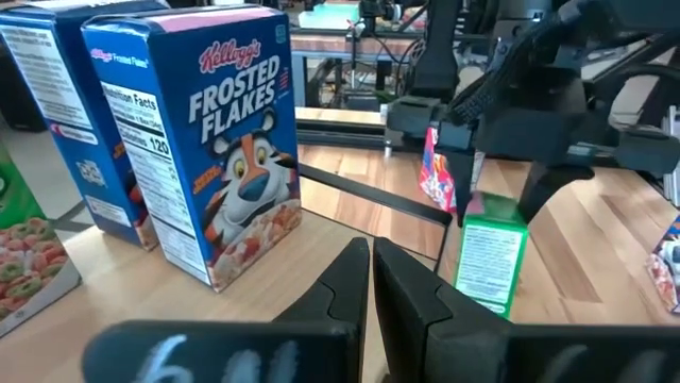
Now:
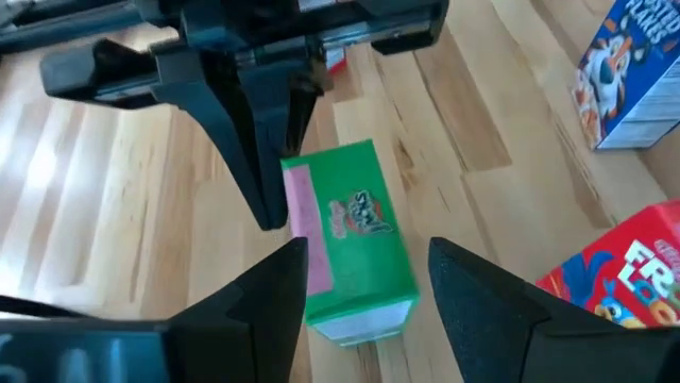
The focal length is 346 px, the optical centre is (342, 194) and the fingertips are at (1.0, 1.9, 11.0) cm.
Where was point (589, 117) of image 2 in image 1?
[665, 287]
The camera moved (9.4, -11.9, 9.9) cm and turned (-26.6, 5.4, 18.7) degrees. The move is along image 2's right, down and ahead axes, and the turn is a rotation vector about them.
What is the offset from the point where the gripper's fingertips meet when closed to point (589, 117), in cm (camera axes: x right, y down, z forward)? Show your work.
In image 1: (665, 287)
Lens distortion: small
Corrected for the turn = (665, 287) rotated by (26.6, -5.4, -18.7) degrees = (610, 24)
Shift in y = 24 - 117 = -93 px
Pixels from centre = 24 - 194 = -170 px
Depth = (focal length * move down - pixels from centre * move ahead) / shift = (346 * (-11.9) - (-170) * 9.9) / (-93) = (-4117.4 - (-1683)) / (-93) = -2434.4 / (-93) = 26.2 cm
Right of the camera ~ 19.0 cm
Down from the camera ~ -5.9 cm
Offset = (right, down, depth) - fingertips = (19.0, -5.9, 26.2) - (1.0, 1.9, 11.0) = (18.0, -7.8, 15.2) cm
Between the fingers? no
